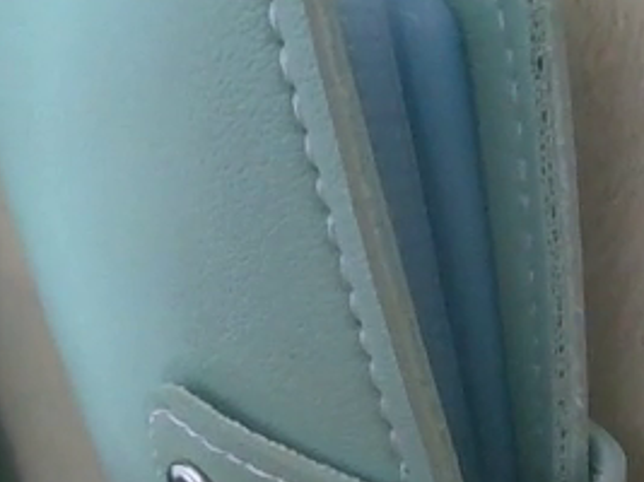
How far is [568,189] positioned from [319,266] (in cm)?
1.9

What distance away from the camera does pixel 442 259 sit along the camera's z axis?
0.243 ft

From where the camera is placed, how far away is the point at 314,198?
2.57 inches

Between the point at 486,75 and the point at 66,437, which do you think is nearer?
the point at 486,75

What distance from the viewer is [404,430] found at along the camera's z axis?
68 mm

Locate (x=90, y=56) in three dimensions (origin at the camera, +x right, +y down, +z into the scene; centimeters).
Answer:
(-1.9, -1.5, 7.9)

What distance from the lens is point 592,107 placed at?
0.07 metres

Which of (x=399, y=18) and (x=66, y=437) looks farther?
(x=66, y=437)

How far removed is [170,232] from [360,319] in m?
0.02

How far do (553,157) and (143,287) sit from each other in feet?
0.13

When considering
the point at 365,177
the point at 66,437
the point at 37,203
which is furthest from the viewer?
the point at 66,437

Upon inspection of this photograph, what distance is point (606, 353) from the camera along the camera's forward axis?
82 millimetres

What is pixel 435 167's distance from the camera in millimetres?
72

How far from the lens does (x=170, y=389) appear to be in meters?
0.09

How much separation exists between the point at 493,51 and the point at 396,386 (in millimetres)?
25

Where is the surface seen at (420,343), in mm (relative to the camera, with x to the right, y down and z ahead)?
(7, 7, 68)

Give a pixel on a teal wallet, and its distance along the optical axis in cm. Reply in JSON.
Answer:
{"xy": [141, 203], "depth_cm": 8.1}

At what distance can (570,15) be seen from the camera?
74 millimetres
